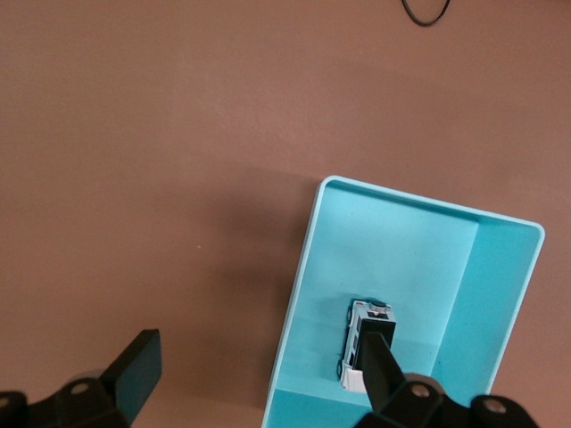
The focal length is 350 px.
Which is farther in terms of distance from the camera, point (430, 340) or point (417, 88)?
point (430, 340)

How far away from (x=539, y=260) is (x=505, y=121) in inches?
7.73

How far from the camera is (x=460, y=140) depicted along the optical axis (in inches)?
17.38

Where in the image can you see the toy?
(365, 327)

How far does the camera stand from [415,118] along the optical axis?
0.436m

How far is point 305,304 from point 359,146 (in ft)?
0.720

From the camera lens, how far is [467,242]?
1.497ft

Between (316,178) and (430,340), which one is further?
(430,340)

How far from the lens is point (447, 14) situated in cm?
41.9

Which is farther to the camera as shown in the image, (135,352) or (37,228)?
(37,228)

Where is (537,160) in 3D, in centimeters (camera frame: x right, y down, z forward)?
(32.7, -7.3, 44.8)

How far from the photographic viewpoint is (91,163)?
1.416 ft

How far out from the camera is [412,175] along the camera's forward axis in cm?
44.6

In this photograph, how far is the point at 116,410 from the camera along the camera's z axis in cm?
9.5

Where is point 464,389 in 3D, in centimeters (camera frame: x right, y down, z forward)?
(21.4, 21.1, 41.4)

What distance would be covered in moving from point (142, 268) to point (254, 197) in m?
0.176

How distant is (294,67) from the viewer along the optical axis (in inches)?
16.63

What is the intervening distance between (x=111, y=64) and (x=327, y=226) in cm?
33.3
